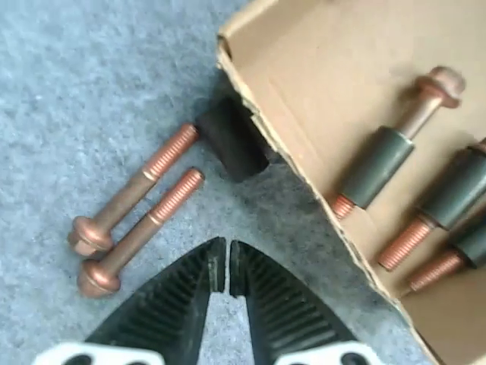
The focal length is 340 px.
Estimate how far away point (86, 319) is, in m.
0.170
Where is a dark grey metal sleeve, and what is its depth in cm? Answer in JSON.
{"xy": [389, 148], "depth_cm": 14.1}
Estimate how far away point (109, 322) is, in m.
0.081
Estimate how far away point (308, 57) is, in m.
0.146
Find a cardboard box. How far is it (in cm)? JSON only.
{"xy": [323, 70], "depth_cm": 14.8}
